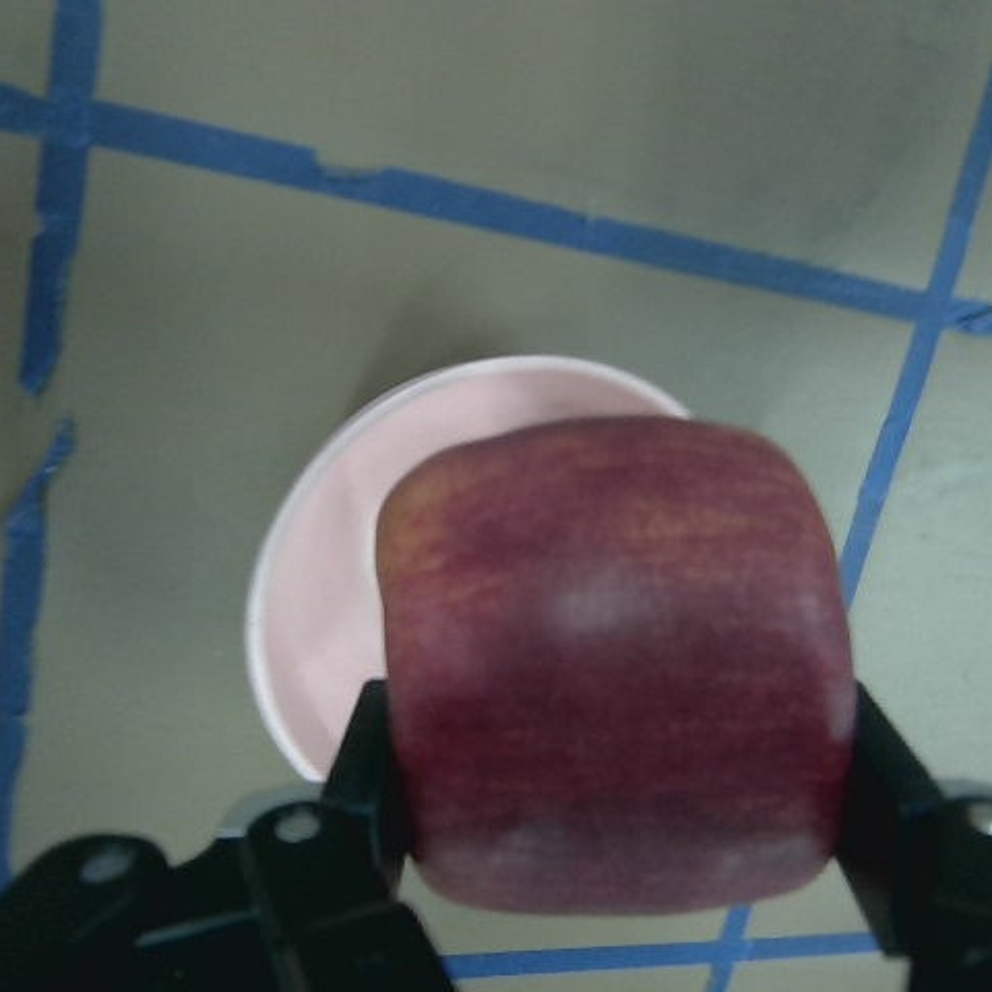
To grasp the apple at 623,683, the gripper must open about 6.1 centimeters.
